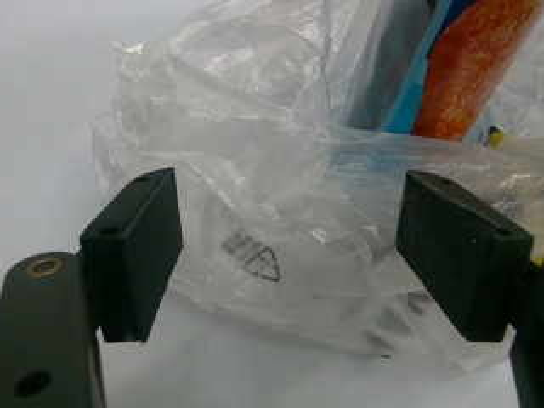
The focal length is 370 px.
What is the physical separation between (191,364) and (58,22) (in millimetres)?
262

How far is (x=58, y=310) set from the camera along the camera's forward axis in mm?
60

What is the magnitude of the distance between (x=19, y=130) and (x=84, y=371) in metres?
0.20

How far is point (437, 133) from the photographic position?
15.7cm

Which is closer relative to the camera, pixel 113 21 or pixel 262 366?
pixel 262 366

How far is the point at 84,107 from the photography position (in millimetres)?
216

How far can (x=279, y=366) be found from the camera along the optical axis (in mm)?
144

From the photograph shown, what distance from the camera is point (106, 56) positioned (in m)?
0.25

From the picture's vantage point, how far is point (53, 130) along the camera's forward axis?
203 millimetres

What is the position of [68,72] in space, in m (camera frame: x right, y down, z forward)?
(-0.130, -0.084, 0.233)

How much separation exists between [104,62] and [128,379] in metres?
0.20

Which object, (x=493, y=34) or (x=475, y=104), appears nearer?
(x=493, y=34)

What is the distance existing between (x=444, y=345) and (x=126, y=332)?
128 millimetres

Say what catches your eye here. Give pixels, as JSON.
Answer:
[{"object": "plastic bag", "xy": [262, 170]}]

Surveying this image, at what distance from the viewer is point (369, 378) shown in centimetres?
14.4

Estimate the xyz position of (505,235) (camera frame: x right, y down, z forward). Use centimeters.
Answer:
(4.6, 0.6, 7.2)

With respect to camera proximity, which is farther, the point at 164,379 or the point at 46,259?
the point at 164,379

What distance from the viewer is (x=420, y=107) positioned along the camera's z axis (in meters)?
0.15
